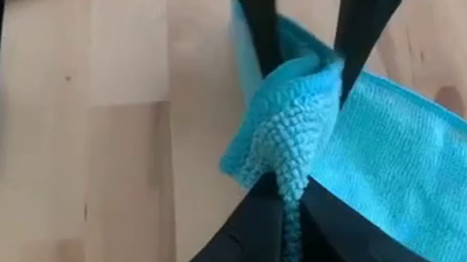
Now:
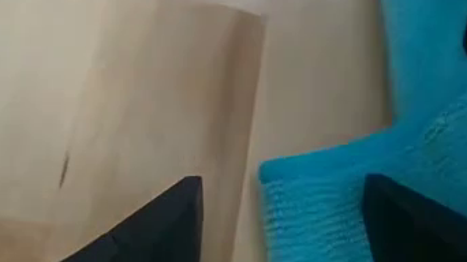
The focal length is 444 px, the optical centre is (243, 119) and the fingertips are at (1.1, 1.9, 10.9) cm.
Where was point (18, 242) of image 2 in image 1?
[72, 250]
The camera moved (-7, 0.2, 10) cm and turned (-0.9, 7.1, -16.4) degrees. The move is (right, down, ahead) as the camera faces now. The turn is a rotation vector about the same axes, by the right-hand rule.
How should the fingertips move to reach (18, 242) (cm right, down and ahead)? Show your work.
Match in image 1: (72, 250)
Lens distortion: small
Without the rotation = (72, 250) rotated by (0.9, -7.1, 16.4) degrees = (-25, 186)
Shift in y = 186 - 242 = -56 px
Pixels from centre = 186 - 119 = 67 px
Depth = (focal length * move down - pixels from centre * move ahead) / shift = (444 * 0.2 - 67 * 10) / (-56) = (88.8 - 670) / (-56) = -581.2 / (-56) = 10.4 cm
Right of the camera = (x - centre x) * depth / focal length = (18 - 243) * 10.4 / 444 = -5.3 cm
Down from the camera = (y - centre y) * depth / focal length = (242 - 119) * 10.4 / 444 = 2.9 cm
From the fingertips = (right, down, depth) - fingertips = (-5.3, 2.9, 10.4) - (1.1, 1.9, 10.9) = (-6.4, 1.0, -0.5) cm
Would the fingertips close on that exact spot? no
